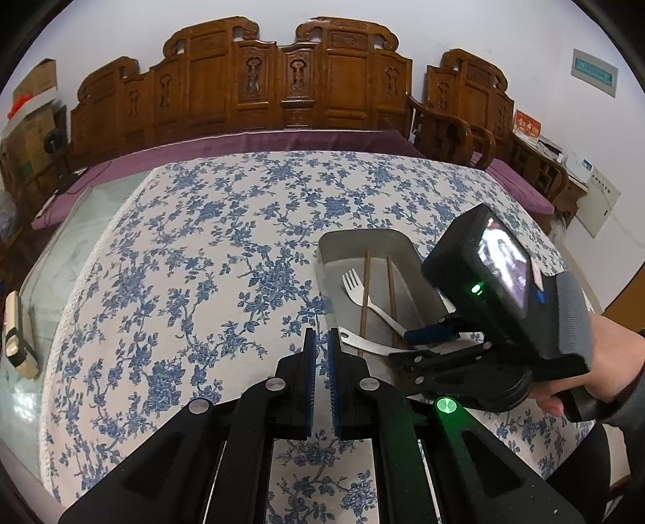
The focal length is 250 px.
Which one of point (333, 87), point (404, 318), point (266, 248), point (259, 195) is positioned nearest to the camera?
point (404, 318)

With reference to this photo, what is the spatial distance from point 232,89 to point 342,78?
55.3 centimetres

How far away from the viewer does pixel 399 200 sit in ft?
1.54

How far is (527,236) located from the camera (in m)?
0.45

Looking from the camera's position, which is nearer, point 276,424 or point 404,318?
point 276,424

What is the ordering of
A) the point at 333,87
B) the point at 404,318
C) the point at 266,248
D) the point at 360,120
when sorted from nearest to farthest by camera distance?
the point at 404,318, the point at 266,248, the point at 333,87, the point at 360,120

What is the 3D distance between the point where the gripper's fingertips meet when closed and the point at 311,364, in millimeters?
36

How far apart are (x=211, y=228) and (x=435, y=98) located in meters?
1.39

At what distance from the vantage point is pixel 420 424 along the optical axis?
64 mm

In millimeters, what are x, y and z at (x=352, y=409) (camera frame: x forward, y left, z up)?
(72, -10, -44)

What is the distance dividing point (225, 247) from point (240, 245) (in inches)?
0.91

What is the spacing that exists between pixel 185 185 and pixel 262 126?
78.9 centimetres

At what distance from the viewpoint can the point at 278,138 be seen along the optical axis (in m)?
0.96

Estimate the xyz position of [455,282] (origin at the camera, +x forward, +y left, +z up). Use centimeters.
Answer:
(11.2, -6.7, -0.4)

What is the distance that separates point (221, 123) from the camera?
1009mm

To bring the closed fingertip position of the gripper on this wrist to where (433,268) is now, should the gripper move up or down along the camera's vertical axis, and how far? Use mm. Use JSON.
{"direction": "up", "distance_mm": 38}

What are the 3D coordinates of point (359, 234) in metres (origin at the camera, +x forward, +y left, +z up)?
(0.318, -0.048, 0.051)

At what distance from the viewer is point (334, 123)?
1089 millimetres

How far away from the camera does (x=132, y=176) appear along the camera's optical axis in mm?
524

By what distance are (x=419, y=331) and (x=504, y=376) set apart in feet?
0.44

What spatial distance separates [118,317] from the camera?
0.26m

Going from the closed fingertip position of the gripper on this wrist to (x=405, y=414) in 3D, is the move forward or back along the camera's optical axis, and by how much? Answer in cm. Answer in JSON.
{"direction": "back", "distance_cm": 6.7}

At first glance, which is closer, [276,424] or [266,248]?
[276,424]

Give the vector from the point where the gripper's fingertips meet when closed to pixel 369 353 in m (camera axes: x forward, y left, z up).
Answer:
(0.126, -0.052, -0.052)

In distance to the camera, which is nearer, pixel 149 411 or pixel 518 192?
pixel 149 411

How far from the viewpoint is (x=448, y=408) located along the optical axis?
6.4cm

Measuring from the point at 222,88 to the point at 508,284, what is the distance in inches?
53.72
